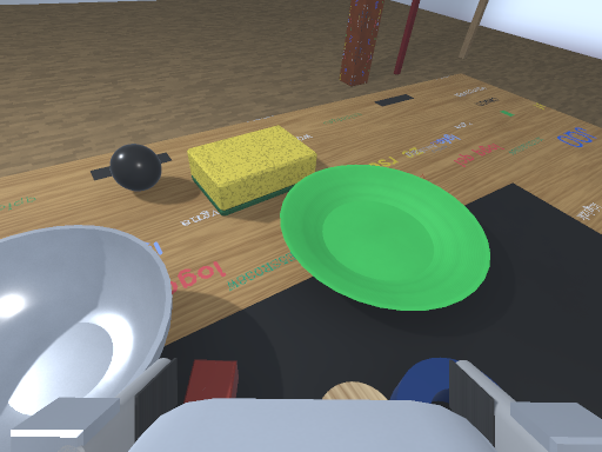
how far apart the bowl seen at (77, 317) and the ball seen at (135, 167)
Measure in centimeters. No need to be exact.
13 cm
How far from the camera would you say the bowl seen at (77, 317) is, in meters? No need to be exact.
0.21 m
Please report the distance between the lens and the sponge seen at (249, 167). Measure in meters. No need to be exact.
0.29 m
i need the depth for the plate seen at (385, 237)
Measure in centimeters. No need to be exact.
28 cm
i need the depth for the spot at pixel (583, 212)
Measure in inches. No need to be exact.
13 in
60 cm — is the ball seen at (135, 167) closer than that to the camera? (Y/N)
Y
